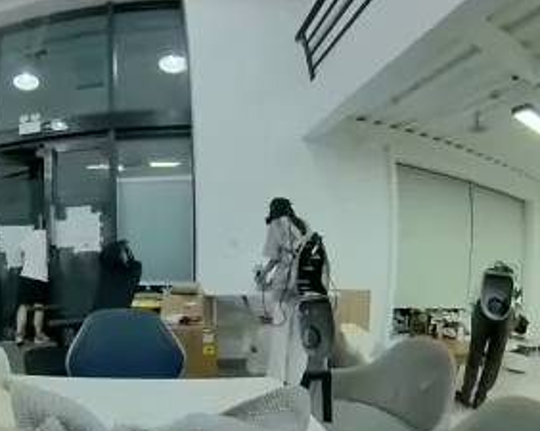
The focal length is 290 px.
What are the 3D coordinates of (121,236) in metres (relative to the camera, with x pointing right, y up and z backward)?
(-1.634, -0.173, -3.014)

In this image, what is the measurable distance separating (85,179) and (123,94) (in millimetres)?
1144

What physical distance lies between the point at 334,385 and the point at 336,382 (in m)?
0.02

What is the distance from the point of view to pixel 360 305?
135.02 inches

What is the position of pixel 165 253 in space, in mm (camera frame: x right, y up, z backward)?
(-1145, -400, -3141)

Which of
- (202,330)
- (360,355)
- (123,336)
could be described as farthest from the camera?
(360,355)

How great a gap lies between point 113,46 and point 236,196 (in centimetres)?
249.2

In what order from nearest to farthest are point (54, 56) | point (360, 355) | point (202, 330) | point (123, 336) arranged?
point (123, 336), point (202, 330), point (360, 355), point (54, 56)

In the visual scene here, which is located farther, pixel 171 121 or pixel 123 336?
pixel 171 121

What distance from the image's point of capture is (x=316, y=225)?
344.3 centimetres

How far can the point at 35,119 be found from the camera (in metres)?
2.77

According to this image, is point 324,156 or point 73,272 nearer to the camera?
point 73,272

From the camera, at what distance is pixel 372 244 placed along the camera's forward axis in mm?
3645

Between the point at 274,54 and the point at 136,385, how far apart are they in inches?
152.10

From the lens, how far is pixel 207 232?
3090 mm

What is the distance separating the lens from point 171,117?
3321mm

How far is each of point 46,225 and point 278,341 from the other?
9.309 ft

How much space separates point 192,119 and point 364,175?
2.04m

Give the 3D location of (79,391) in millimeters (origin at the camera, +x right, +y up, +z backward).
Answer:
(-341, -328, -392)

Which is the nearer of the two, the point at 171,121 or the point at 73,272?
the point at 73,272

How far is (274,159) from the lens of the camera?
340.2 cm

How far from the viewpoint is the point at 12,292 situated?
8.003ft

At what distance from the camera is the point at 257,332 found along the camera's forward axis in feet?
8.41
